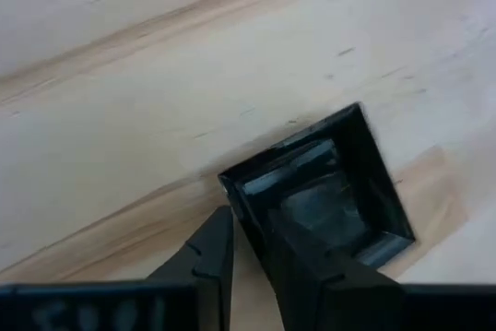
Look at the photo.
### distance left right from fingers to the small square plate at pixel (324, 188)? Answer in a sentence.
Relative to the jaws, the side-to-side position of the small square plate at pixel (324, 188) is 1.2 inches to the right.

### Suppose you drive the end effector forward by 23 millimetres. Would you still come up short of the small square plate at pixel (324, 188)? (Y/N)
N.

